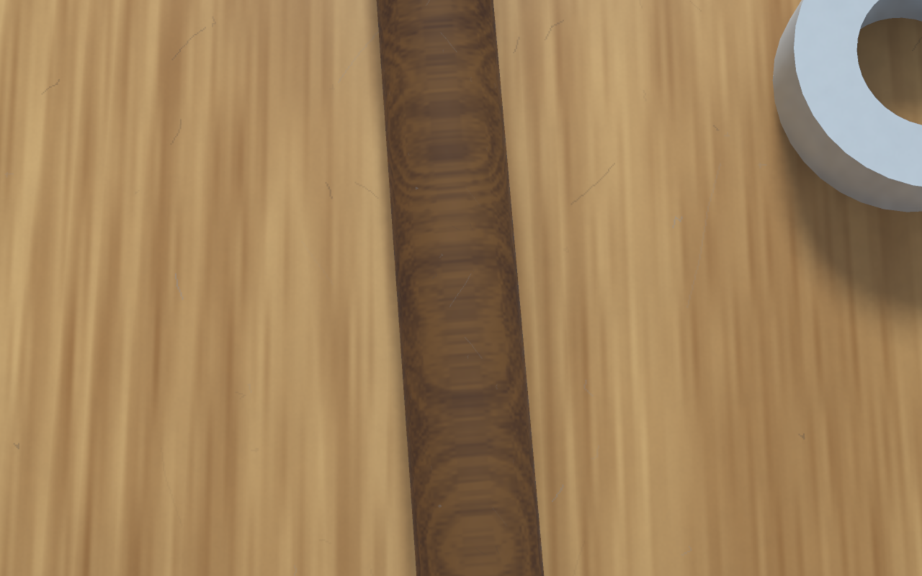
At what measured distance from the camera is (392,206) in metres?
0.269

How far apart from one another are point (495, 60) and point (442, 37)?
1.4cm

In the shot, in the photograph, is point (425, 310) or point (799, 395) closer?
point (425, 310)

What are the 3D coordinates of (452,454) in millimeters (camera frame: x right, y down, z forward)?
(-2, 32, 249)

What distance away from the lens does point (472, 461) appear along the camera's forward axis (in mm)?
248

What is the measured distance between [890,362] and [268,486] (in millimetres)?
134

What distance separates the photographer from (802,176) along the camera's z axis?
28.5 centimetres

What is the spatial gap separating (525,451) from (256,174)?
87 mm

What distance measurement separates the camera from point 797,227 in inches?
11.15

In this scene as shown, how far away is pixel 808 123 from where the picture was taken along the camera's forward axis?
27.2 centimetres

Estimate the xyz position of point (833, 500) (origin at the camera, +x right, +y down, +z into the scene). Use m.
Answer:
(0.078, 0.044, 0.272)

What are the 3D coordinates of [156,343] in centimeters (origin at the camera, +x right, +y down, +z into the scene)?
(-6.5, 1.2, 27.8)

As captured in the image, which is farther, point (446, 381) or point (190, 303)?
point (190, 303)

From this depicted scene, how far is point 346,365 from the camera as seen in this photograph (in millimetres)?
277

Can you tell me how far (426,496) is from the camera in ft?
0.823

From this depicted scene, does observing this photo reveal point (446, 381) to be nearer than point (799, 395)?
Yes

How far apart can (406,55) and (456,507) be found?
0.092m

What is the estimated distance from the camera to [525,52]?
29.1 centimetres

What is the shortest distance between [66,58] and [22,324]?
2.38 inches

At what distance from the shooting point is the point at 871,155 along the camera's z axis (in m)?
0.266

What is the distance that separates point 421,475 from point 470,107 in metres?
0.074
